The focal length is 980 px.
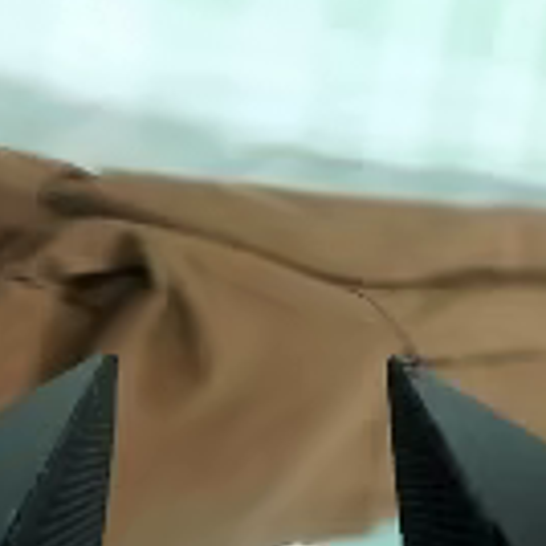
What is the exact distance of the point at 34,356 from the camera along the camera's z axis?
0.313 meters

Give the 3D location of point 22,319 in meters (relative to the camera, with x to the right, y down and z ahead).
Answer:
(-0.078, 0.015, 0.307)

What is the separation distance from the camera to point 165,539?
397 mm

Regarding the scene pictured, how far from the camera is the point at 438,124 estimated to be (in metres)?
0.438

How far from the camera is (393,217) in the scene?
0.441 meters

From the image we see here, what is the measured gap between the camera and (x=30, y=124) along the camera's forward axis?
312 millimetres

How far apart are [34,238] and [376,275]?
0.181 m

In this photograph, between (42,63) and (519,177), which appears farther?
(519,177)

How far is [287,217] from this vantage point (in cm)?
39.3

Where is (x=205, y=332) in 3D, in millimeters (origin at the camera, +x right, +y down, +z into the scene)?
(-24, 21, 356)

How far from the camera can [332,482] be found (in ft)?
1.511

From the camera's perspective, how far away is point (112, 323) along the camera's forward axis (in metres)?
0.328

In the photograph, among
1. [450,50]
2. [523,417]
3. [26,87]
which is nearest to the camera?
[26,87]

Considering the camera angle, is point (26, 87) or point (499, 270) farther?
point (499, 270)

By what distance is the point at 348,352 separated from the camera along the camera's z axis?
1.429 ft

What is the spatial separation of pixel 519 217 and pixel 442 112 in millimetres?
91

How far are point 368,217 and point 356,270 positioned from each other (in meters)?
0.024

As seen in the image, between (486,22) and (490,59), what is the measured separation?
1.8 centimetres

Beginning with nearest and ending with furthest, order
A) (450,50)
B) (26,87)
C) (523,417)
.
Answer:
(26,87) < (450,50) < (523,417)

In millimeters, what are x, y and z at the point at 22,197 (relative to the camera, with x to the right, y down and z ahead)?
(-79, -24, 306)

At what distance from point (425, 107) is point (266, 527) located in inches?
7.83

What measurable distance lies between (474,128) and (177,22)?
0.176m

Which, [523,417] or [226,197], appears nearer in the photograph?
[226,197]
